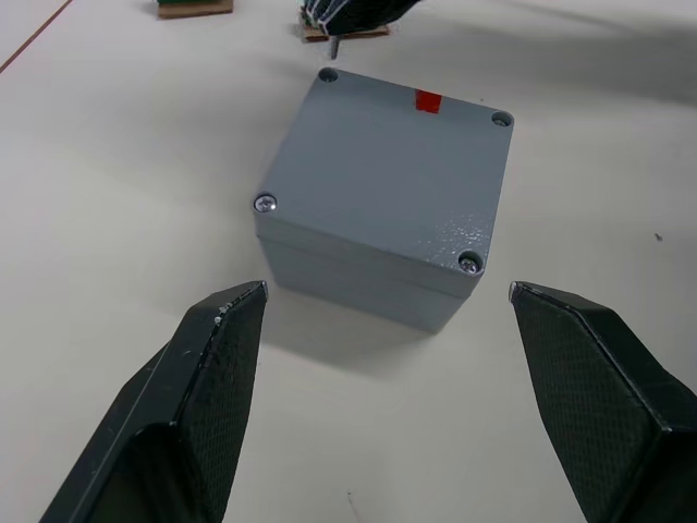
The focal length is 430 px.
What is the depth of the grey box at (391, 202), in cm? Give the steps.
True size ≈ 7.6 cm
Opposite edges: (268, 171), (493, 228)
Size in pixels = √((493 − 268)² + (228 − 171)²) = 232 px
Distance from the camera = focal length × true size ÷ size in pixels = 430 × 7.6 ÷ 232 = 14.1 cm
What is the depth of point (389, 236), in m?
0.135
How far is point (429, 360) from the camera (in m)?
0.172
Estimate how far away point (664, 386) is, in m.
0.059
